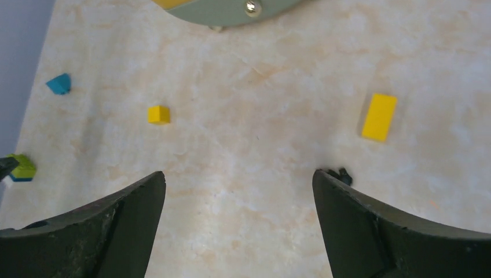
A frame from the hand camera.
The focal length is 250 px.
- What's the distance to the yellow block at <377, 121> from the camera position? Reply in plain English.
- It's roughly 0.276 metres from the lens.
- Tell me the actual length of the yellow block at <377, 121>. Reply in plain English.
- It's about 0.051 metres long.
